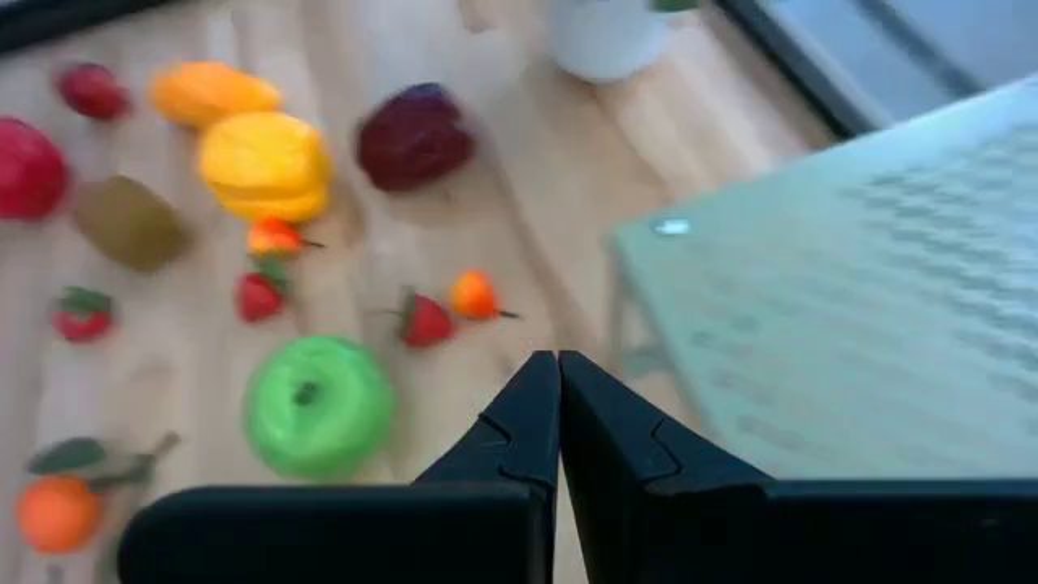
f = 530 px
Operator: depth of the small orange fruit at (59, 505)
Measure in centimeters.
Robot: ~28.6 cm
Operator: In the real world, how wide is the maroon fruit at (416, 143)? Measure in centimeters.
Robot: ~8.0 cm
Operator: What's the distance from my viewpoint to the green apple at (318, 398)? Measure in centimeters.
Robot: ~26.6 cm
